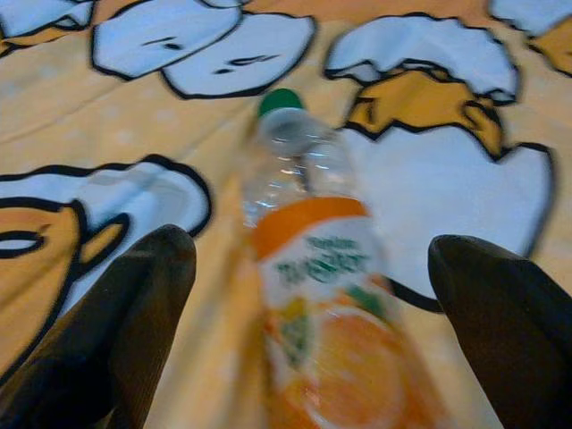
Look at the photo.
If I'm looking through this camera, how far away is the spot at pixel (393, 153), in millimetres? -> About 173 mm
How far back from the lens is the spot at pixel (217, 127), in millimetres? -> About 183 mm
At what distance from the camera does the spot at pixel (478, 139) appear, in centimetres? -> About 18.1 cm
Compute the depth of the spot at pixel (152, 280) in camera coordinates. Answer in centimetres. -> About 7.1 cm
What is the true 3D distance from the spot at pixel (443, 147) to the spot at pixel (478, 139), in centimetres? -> About 2.1 cm
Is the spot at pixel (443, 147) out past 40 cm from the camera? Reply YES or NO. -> NO
